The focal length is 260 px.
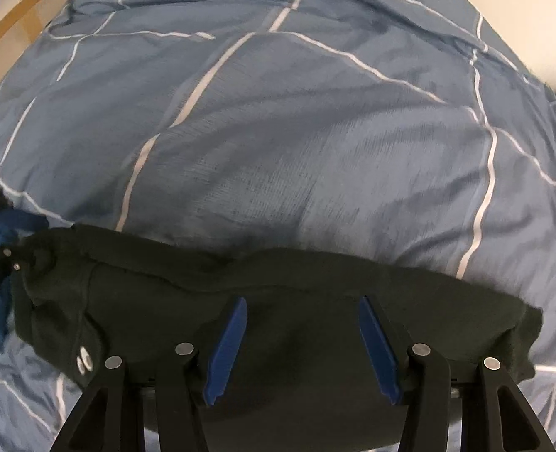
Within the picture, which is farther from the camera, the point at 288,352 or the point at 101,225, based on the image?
the point at 101,225

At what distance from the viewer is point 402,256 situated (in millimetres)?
196

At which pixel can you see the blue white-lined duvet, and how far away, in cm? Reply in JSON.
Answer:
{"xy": [300, 131], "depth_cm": 20.3}

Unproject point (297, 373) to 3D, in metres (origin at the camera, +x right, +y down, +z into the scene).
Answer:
(0.010, 0.093, 0.142)

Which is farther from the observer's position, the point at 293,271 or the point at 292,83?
the point at 292,83

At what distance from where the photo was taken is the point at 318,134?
0.200 meters

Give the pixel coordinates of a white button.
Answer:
[85,361]

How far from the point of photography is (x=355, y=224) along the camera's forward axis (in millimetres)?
199

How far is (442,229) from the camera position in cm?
20.0

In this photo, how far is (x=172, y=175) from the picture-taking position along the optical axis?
0.650 feet

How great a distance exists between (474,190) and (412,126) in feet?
0.311

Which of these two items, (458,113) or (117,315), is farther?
(458,113)

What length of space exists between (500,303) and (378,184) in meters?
0.174

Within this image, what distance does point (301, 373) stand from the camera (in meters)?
0.142

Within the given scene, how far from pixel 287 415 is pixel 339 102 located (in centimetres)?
26.0

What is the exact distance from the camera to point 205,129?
0.683 ft

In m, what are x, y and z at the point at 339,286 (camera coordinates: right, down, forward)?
(0.041, 0.041, 0.168)

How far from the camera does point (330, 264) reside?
172mm

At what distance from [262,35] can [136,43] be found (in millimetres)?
186
